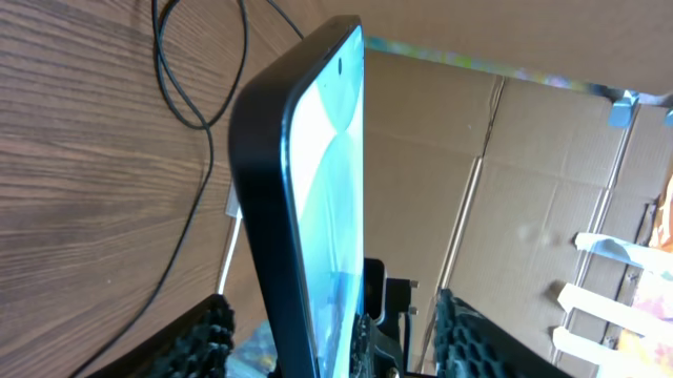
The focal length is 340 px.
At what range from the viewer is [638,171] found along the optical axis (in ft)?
2.66

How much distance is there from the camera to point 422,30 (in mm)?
762

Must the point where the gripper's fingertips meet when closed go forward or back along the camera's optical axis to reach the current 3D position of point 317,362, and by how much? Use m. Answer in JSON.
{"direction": "back", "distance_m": 0.023}

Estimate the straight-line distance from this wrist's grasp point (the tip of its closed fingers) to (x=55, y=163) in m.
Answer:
0.29

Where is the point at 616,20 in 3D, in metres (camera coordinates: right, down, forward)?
(0.454, -0.275, 0.550)

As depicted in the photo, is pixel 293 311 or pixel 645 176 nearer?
pixel 293 311

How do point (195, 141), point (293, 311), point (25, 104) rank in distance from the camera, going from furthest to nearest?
point (195, 141), point (25, 104), point (293, 311)

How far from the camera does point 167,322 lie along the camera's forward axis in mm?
486

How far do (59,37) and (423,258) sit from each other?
84.7 cm

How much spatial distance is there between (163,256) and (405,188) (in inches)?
24.86

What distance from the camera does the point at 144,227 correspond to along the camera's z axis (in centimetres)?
39.1

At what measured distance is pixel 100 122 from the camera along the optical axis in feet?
0.99

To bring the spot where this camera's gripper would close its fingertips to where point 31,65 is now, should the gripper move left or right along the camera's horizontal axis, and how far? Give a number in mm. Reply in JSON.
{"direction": "left", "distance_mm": 215}

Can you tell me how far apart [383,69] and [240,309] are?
691mm

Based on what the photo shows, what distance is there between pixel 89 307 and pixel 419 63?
853 mm

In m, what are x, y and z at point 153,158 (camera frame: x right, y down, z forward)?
(-0.203, -0.035, 0.375)

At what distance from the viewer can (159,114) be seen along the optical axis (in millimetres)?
369

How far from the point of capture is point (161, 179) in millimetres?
397

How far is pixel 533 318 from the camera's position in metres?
0.87

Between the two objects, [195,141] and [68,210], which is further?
[195,141]

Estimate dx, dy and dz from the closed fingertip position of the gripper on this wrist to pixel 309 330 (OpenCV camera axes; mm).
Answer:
(-4, -7, -31)

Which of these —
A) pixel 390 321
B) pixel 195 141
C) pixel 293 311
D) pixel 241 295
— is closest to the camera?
pixel 293 311

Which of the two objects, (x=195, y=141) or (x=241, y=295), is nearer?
(x=195, y=141)

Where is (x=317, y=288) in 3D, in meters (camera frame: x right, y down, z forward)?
(-0.004, 0.019, 0.067)

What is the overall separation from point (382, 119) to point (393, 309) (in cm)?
74.7

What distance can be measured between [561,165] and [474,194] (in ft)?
0.71

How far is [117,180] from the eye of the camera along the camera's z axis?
337 millimetres
